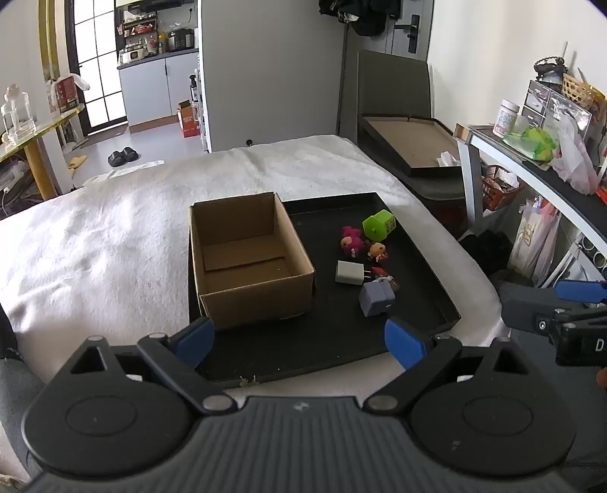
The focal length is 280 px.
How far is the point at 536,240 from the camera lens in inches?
22.91

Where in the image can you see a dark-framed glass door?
[99,65]

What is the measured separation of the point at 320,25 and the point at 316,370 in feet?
5.98

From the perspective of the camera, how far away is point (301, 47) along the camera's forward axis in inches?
54.82

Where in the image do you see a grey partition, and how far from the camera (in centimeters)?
(271,68), 144.1 centimeters

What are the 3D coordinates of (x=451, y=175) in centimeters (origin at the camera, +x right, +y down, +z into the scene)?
(48.8, -24.8, 78.7)

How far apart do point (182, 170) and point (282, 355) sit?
0.63 meters

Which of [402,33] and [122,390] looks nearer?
[122,390]

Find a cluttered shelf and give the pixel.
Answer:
(539, 167)

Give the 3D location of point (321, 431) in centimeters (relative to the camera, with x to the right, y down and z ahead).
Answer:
(0.5, 3.7, 5.0)

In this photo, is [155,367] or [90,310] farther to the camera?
[90,310]

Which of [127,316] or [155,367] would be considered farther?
[127,316]

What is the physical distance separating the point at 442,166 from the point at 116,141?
278.1 cm

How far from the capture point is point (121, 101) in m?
2.34

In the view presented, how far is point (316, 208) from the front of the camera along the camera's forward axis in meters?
0.59

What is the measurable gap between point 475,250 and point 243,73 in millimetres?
1520

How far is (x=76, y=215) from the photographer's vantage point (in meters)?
0.60

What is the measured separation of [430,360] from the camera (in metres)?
0.07

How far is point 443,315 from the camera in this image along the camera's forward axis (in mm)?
414

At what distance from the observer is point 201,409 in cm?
5.5
